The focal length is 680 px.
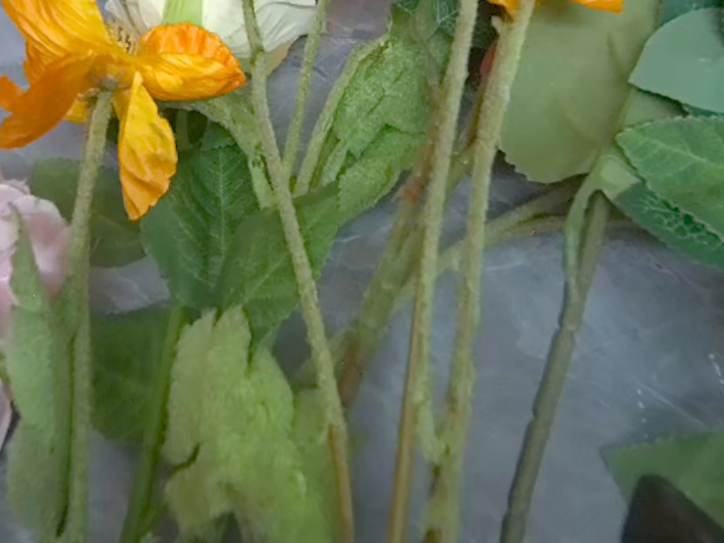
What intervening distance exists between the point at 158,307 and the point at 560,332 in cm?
10.9

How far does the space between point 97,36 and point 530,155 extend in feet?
0.38

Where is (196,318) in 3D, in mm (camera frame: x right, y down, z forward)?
(-43, 10, 178)

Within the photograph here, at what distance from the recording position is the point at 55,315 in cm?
14.8

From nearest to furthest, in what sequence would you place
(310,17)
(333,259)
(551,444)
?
(551,444) < (333,259) < (310,17)

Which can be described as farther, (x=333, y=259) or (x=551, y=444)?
(x=333, y=259)

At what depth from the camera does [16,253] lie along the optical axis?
0.465 ft

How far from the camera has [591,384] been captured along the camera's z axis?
0.18 metres

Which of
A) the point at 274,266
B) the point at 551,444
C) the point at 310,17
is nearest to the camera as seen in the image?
the point at 274,266

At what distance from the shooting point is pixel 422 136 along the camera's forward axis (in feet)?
0.70

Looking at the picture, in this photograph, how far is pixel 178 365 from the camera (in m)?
0.16

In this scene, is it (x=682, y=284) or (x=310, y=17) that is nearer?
(x=682, y=284)

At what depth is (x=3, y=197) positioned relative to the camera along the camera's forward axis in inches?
6.71

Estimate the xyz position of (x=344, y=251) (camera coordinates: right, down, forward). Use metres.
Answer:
(-0.006, -0.007, 0.207)

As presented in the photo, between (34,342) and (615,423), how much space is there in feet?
0.44

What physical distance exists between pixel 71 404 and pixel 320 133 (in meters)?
0.10

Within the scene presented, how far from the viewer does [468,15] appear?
0.480ft

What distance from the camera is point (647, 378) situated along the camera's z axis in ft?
0.60

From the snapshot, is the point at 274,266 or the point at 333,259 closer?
the point at 274,266

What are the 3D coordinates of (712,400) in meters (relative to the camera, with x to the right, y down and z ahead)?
(0.082, 0.026, 0.180)

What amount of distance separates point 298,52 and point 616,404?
6.09 inches

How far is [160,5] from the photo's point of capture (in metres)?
0.22

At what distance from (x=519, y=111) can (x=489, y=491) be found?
8.6cm
